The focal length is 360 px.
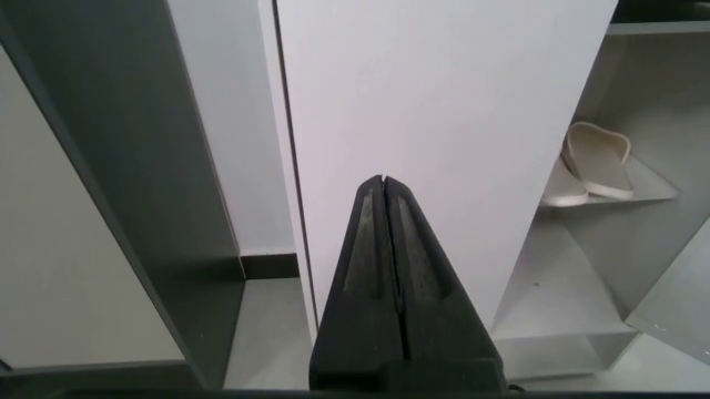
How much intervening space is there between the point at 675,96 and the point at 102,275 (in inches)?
28.52

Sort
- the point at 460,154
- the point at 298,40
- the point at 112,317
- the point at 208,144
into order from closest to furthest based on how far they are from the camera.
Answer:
1. the point at 298,40
2. the point at 460,154
3. the point at 112,317
4. the point at 208,144

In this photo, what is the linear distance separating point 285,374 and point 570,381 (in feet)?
1.646

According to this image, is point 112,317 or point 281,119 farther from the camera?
point 112,317

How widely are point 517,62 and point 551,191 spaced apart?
22.9cm

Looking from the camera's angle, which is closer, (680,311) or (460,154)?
(460,154)

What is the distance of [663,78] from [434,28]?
0.421m

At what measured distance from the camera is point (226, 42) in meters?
0.516

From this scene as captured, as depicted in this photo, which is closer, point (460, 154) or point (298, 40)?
point (298, 40)

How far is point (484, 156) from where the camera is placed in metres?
0.340

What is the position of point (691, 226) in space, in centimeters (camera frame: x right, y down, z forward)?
(41.7, 2.7, 45.3)

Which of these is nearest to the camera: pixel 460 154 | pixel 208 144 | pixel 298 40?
pixel 298 40

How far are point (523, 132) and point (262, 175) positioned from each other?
0.454 meters

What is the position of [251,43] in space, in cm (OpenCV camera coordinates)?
(-14.0, -22.4, 51.8)

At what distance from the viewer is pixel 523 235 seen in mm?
409

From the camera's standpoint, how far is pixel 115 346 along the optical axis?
19.65 inches

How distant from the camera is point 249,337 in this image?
72.6 cm

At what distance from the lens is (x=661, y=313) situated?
1.682 feet

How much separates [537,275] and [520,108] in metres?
0.416

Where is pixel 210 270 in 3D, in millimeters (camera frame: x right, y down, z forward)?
(-232, 109, 609)

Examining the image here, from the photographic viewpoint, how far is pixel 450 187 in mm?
361

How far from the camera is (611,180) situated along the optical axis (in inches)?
18.41

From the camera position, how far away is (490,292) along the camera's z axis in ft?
1.556
